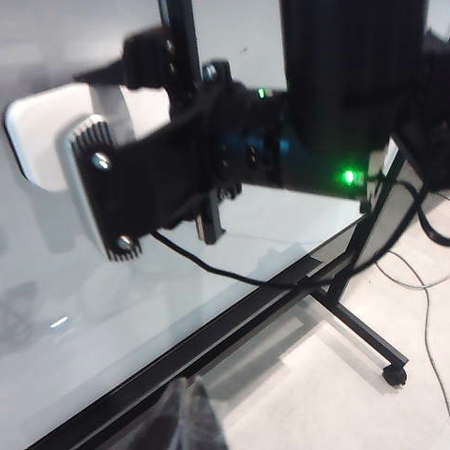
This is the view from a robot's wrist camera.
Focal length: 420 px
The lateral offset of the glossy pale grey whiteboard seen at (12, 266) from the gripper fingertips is 0.178 meters left.
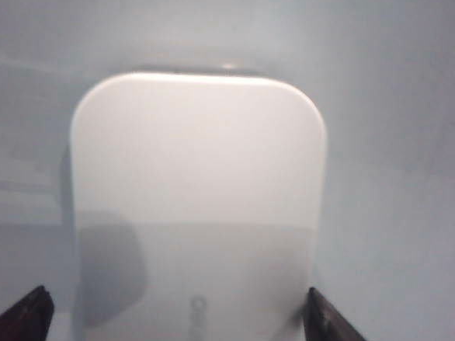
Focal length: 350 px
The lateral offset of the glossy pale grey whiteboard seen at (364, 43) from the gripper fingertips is 0.054 meters right.
